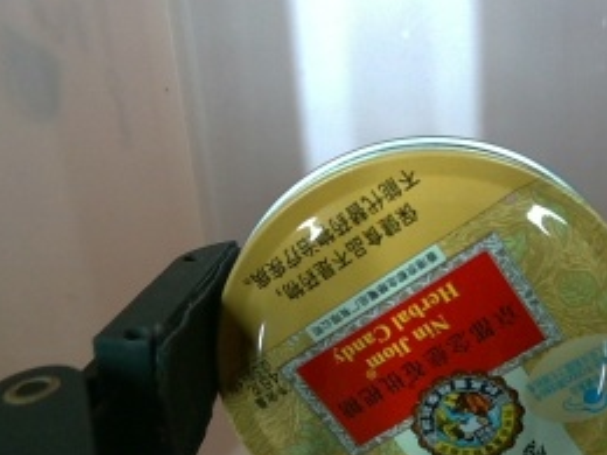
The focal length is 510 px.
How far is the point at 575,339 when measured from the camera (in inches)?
2.49

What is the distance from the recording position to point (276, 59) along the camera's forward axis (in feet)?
0.53

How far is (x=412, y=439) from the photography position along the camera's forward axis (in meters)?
0.07

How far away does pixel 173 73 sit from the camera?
0.17 metres

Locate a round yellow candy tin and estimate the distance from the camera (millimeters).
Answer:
(430,334), 65 millimeters

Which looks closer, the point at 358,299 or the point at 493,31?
the point at 358,299

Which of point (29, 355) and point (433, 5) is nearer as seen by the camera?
point (433, 5)

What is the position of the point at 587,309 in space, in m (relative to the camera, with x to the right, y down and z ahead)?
(0.038, 0.011, 0.063)

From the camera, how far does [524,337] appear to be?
0.210 ft

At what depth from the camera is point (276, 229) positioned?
0.218 feet

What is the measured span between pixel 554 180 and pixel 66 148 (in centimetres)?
16.2

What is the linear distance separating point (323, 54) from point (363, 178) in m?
0.11

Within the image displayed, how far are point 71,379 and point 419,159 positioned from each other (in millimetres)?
50

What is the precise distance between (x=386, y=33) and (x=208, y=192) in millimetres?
76

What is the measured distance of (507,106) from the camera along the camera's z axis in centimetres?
15.0

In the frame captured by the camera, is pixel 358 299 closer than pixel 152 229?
Yes

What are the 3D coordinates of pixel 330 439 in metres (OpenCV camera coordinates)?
(0.004, 0.030, 0.071)

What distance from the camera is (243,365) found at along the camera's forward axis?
7.2 cm
